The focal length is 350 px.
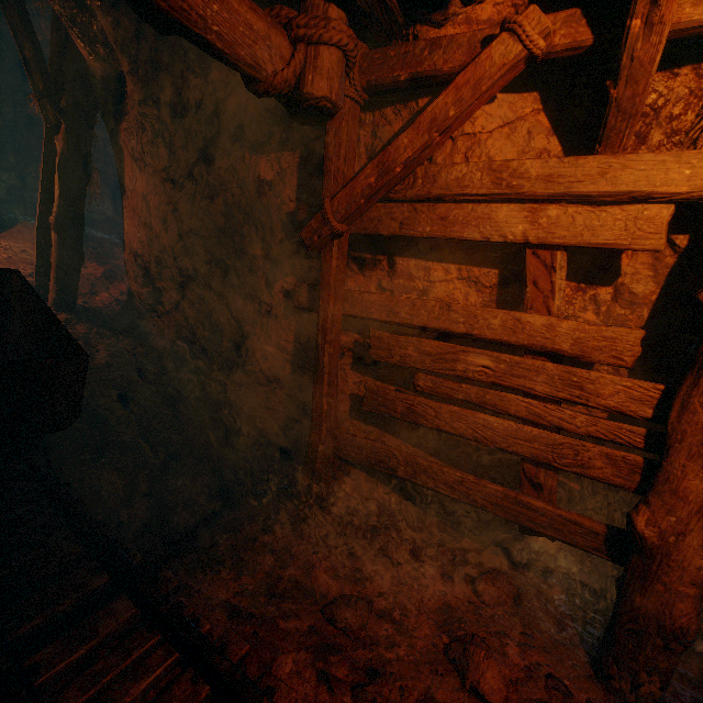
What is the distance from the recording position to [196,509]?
361cm

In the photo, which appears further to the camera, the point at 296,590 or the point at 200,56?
the point at 200,56

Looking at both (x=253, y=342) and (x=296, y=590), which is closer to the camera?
(x=296, y=590)

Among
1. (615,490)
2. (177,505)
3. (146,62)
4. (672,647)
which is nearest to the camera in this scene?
(672,647)

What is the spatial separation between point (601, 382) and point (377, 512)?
7.37ft

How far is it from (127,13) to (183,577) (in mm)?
5237

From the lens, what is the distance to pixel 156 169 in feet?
14.1

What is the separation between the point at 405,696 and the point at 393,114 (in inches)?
162

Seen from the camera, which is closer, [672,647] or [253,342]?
[672,647]

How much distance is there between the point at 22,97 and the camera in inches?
295

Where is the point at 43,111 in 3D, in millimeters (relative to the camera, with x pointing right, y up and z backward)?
(-3866, 3011, -4410)

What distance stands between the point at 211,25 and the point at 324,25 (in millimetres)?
740

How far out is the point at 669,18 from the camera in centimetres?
161

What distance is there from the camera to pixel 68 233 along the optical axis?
5117 mm

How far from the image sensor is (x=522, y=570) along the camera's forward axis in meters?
3.28

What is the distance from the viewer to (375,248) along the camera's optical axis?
3234 mm

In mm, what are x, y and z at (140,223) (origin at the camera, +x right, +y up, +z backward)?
(-2780, 1682, -4621)

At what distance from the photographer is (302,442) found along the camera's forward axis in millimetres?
3883

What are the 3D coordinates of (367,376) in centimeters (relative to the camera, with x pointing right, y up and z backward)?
(16, -24, -348)

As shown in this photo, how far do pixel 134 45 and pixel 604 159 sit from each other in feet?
15.0

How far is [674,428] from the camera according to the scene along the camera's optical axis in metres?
1.97

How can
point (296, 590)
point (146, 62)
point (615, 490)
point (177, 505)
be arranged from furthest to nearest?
point (146, 62) > point (177, 505) > point (615, 490) > point (296, 590)

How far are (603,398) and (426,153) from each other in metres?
1.98
